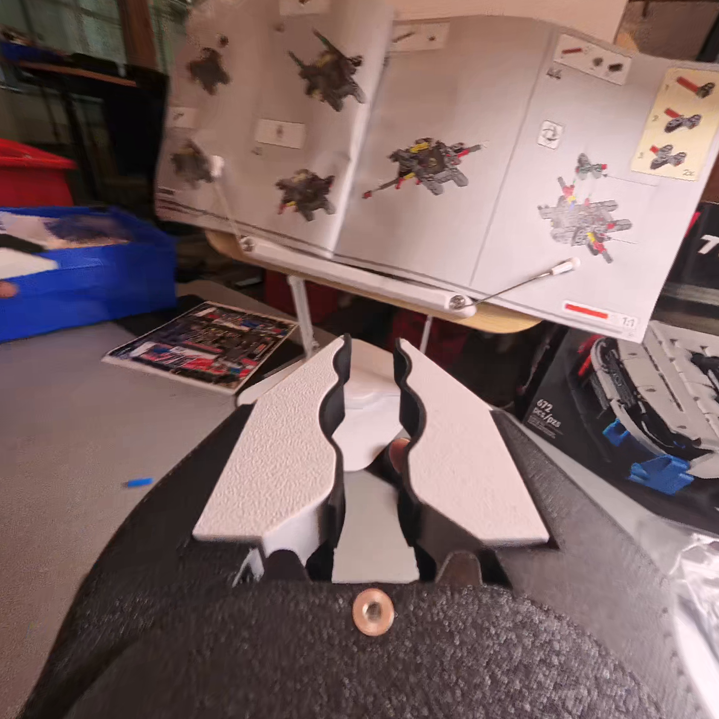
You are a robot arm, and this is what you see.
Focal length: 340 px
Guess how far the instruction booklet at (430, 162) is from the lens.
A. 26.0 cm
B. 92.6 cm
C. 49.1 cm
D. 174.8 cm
A.

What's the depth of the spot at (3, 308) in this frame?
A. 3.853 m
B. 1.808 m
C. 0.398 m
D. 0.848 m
C.

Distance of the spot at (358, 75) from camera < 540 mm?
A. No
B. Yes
B.

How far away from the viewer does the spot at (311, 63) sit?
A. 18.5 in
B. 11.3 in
B.

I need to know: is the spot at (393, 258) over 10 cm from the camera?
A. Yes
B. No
A.

